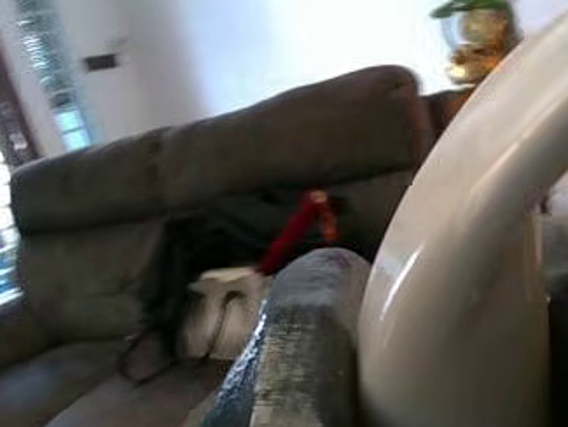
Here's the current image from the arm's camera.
[request] If I drew a straight line from the point at (224, 315) to the dustpan handle @ (497, 356), how long would it be (centimetres)? Answer in a sentence.
[reply] In the real scene, the point at (224, 315) and the dustpan handle @ (497, 356) are separated by 123.1 cm, point to point.
[request] If I drew a straight line from the point at (514, 270) to the point at (395, 301), how long would it be (centimetres)? Answer in a sentence.
[reply] In the real scene, the point at (514, 270) and the point at (395, 301) are separated by 1.1 cm, point to point.
[request] If I drew a straight line from the point at (471, 375) to the point at (381, 413), how long would it be (centimetres)? Answer in a sentence.
[reply] In the real scene, the point at (471, 375) and the point at (381, 413) are separated by 0.9 cm, point to point.
[request] If I drew a straight line from the point at (441, 340) to the point at (369, 317), how long would it be (centimetres)? Answer in a sentence.
[reply] In the real scene, the point at (441, 340) and the point at (369, 317) are separated by 0.9 cm, point to point.
